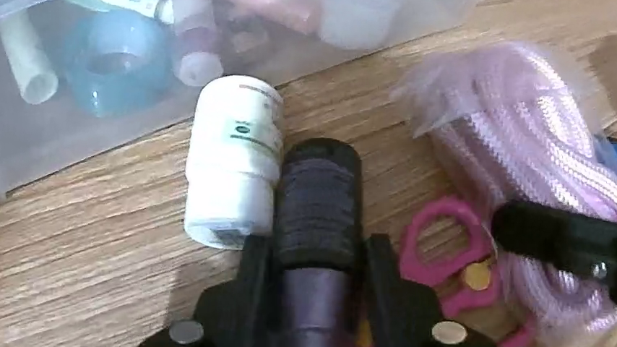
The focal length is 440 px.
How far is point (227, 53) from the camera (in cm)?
14.2
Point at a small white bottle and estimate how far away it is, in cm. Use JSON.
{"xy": [237, 131], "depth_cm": 12.6}
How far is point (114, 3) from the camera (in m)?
0.097
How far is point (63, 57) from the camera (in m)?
0.100
